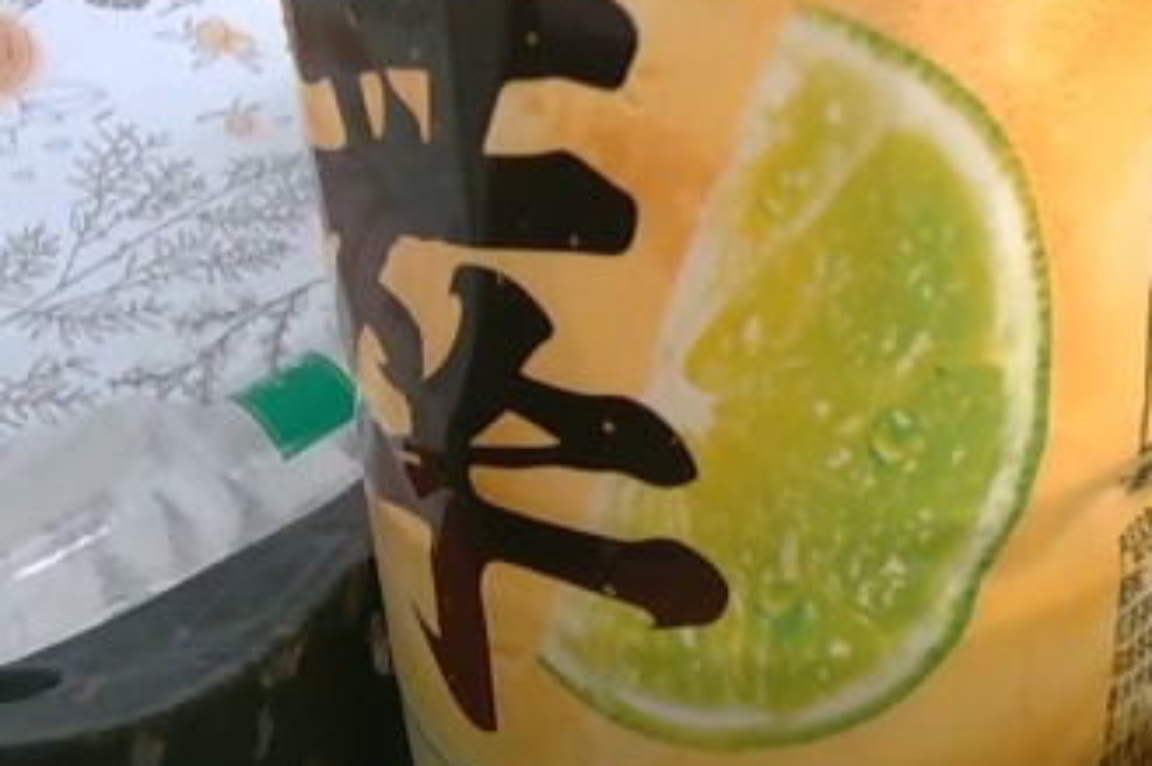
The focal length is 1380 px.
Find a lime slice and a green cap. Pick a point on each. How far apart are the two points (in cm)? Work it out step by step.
Lime slice: pixel (849, 379), depth ~ 6.1 cm
Green cap: pixel (306, 396), depth ~ 36.8 cm
Difference across the image ~ 13.2 cm
Depth difference = 36.8 - 6.1 = 30.7 cm
Straight-line distance = sqrt(difference across the image**2 + depth difference**2) = sqrt(13.2**2 + 30.7**2) = 33.4 cm
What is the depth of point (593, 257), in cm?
6.0
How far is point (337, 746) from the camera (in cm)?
8.4
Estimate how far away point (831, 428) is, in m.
0.062
